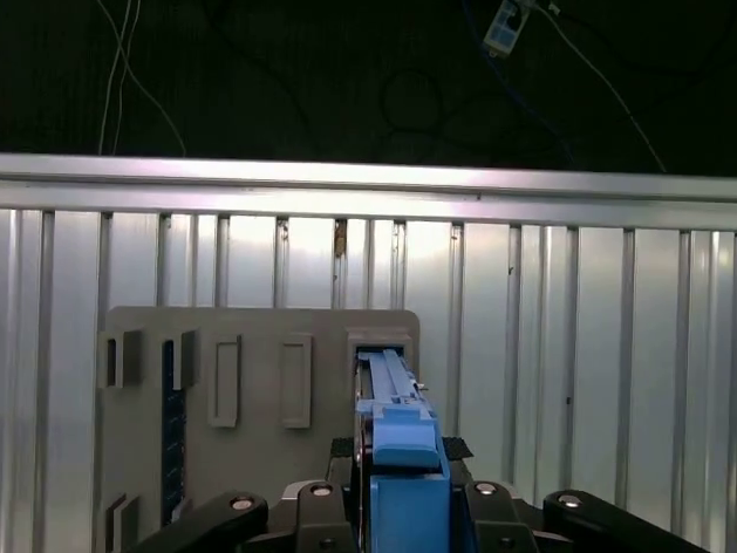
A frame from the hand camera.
| the spot at pixel (288, 286) distance from viewpoint (centimetres) | 32 |
| the spot at pixel (443, 472) z distance from camera (centimetres) | 12 |
| which nearer the spot at pixel (18, 422) vs the spot at pixel (429, 157) | spot at pixel (18, 422) |
| the spot at pixel (251, 281) camera depth (centimetres) | 31 |
| depth reading for the spot at pixel (104, 147) (centimetres) | 114 |
| d(the spot at pixel (184, 438), the spot at pixel (288, 286)) (centimetres) | 12 |
